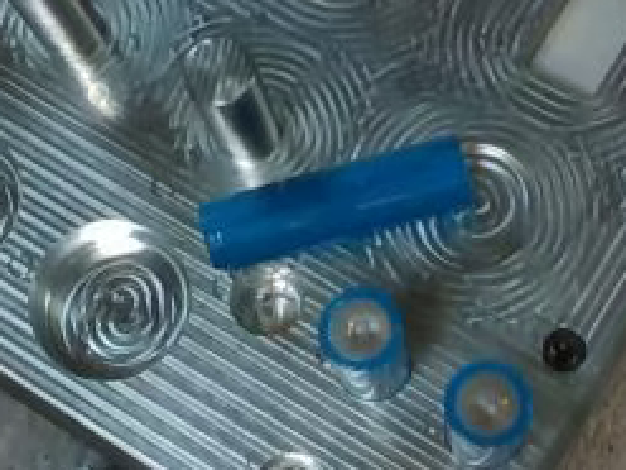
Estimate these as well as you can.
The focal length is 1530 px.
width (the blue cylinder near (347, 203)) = 17 mm
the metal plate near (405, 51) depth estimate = 387 mm
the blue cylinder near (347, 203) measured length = 63 mm
